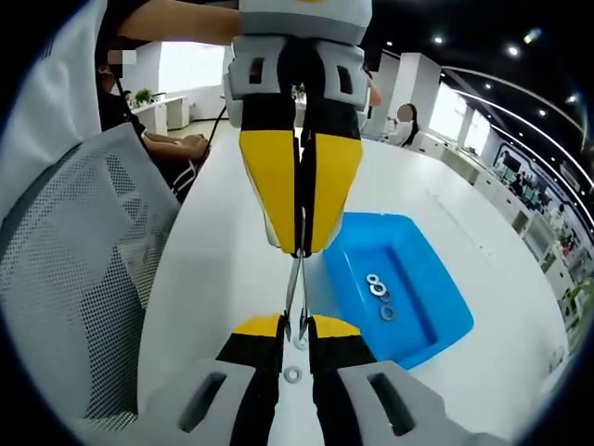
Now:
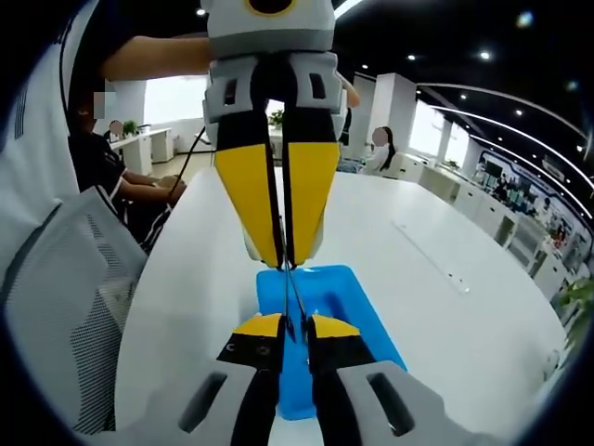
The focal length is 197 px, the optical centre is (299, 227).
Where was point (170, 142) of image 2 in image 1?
[186, 109]
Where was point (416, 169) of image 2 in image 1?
[436, 150]
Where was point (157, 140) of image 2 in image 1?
[172, 108]
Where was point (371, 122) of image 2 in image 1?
[393, 99]
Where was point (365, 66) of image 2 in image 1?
[389, 43]
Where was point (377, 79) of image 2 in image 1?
[401, 57]
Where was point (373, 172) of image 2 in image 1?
[397, 146]
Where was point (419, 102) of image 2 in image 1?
[442, 85]
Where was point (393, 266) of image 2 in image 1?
[435, 229]
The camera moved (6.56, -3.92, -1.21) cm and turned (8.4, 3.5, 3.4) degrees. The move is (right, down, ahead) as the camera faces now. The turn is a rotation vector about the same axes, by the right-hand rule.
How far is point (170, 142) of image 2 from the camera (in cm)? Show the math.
In image 1: (186, 109)
Lens distortion: too large to triangulate
Depth by eye ≈ 333.6 cm
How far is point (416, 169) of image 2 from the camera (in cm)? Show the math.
In image 1: (436, 150)
Lens distortion: too large to triangulate
Depth by eye ≈ 277.6 cm
